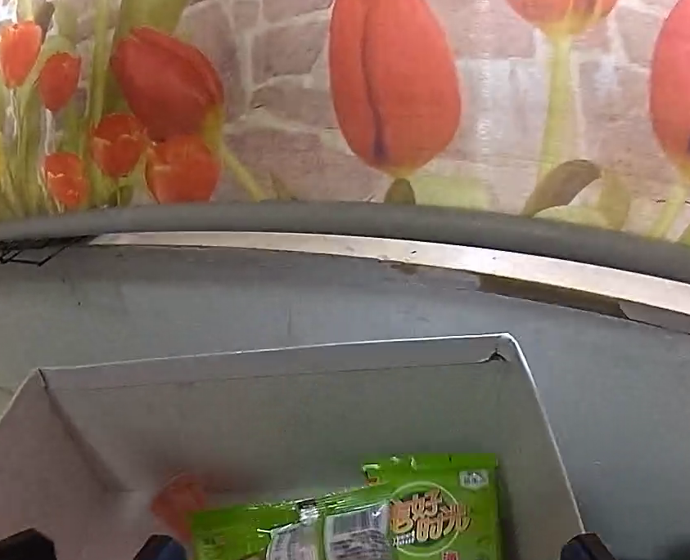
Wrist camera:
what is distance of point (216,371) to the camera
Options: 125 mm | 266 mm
266 mm
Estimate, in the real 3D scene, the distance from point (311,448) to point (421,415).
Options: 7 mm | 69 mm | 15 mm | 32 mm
69 mm
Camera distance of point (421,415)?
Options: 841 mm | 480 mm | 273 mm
273 mm
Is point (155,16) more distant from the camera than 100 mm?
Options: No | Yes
Yes
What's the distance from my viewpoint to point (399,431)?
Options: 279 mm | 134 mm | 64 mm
279 mm
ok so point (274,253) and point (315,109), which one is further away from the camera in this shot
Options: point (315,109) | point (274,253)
point (274,253)
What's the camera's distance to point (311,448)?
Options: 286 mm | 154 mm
286 mm
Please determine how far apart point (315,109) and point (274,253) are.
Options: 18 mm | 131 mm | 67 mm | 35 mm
131 mm
